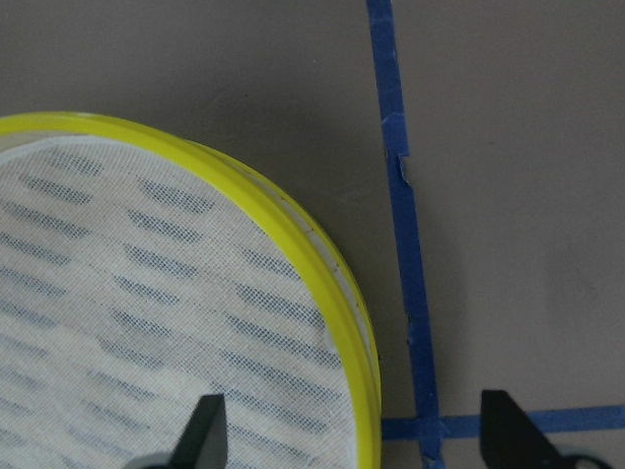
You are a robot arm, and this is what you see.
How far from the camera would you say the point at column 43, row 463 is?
20.5 cm
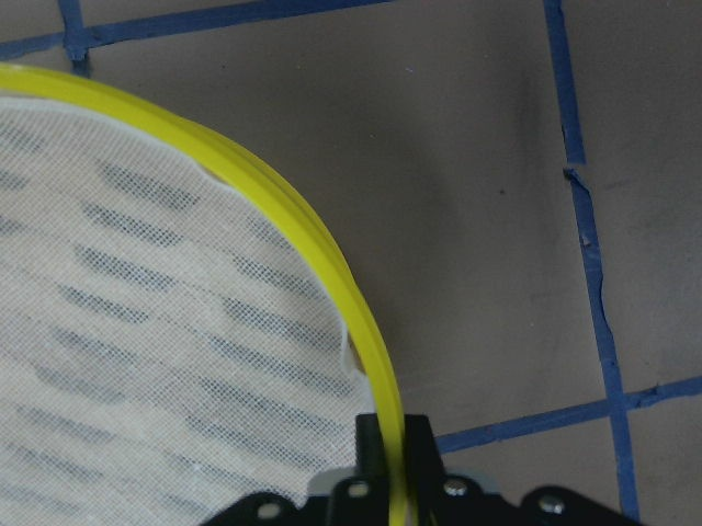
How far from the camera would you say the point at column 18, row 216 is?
16.5 cm
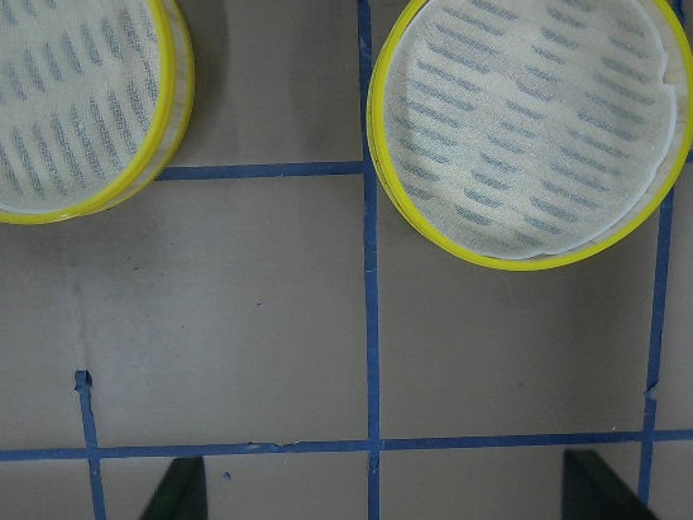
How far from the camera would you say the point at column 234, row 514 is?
52.5 cm
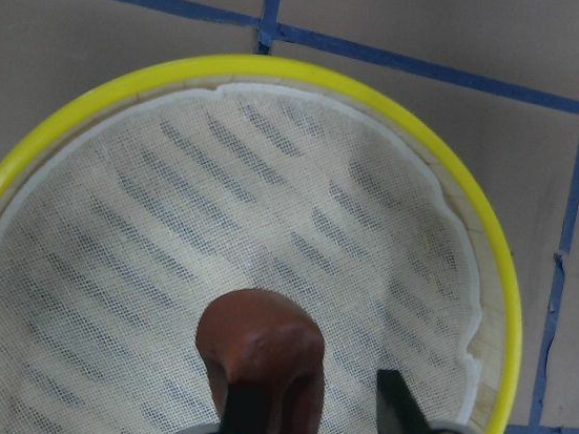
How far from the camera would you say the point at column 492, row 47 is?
33.7 cm
